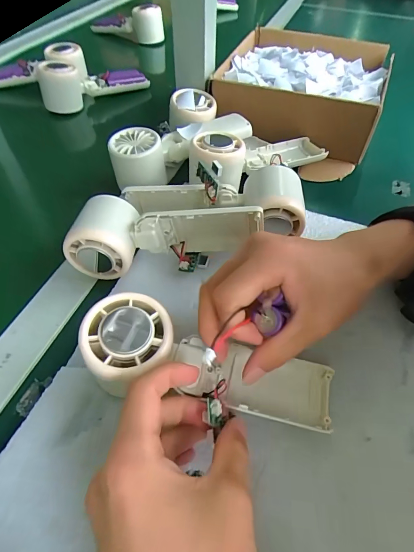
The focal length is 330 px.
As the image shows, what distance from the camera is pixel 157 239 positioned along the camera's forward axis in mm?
284

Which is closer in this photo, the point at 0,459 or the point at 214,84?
the point at 0,459

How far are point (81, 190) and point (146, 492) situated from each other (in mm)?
676

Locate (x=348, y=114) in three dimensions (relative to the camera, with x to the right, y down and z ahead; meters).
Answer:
(0.160, -0.183, 0.380)

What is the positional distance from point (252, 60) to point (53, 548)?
539mm

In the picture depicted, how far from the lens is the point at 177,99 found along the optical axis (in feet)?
1.296

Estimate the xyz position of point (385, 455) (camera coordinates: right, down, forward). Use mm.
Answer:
(113, 113, 212)

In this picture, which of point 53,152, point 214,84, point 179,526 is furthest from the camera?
point 53,152

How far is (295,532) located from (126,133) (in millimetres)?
365

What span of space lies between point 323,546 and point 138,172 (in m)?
0.335

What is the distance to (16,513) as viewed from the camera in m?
0.188

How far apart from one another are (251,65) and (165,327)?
40.0cm

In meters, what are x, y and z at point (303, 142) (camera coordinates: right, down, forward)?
(0.118, -0.164, 0.410)

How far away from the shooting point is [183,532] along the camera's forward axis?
0.128m

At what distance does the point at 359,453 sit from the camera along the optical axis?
8.43 inches

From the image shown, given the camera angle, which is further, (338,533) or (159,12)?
(159,12)

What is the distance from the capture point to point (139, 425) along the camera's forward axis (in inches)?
5.99

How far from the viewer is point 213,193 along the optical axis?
0.923 feet

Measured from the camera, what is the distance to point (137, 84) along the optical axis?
535 millimetres

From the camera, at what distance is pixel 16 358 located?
0.845 ft

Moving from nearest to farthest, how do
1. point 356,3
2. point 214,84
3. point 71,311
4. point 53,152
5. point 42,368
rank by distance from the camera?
point 42,368
point 71,311
point 214,84
point 53,152
point 356,3

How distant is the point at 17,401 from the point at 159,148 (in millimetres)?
256

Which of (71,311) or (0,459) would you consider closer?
(0,459)
